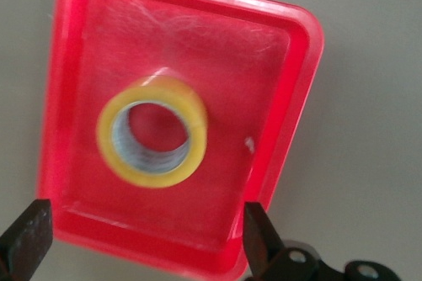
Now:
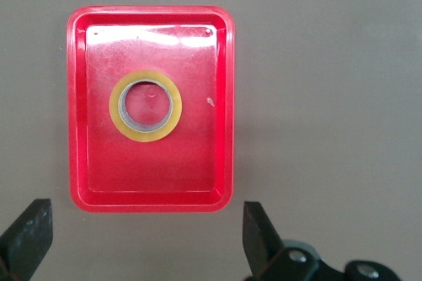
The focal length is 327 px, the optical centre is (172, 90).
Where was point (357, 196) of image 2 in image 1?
out of view
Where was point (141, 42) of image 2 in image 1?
[168, 34]
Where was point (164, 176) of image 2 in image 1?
[161, 219]
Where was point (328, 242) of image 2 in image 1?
out of view
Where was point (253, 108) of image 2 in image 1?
[310, 167]
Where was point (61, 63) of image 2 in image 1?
[49, 38]
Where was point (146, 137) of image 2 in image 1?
[143, 179]
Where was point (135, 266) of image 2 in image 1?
out of view
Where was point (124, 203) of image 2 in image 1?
[100, 242]
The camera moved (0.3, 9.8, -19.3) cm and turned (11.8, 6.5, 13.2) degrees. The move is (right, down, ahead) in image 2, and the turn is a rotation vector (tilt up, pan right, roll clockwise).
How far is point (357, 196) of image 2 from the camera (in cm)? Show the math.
Same point in image 1: out of view, so can't triangulate
Estimated depth ~ 56.4 cm
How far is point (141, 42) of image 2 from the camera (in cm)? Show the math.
Same point in image 1: (168, 34)
Lens distortion: small
Corrected for the turn = (168, 34) rotated by (-11.8, -6.5, -13.2) degrees = (126, 108)
Shift in y = 108 - 42 = 66 px
Pixels from centre = 108 - 90 = 18 px
Depth = (focal length * move down - pixels from centre * move ahead) / shift = (327 * 9.8 - 18 * (-19.3)) / 66 = (3204.6 - (-347.4)) / 66 = 3552 / 66 = 53.8 cm
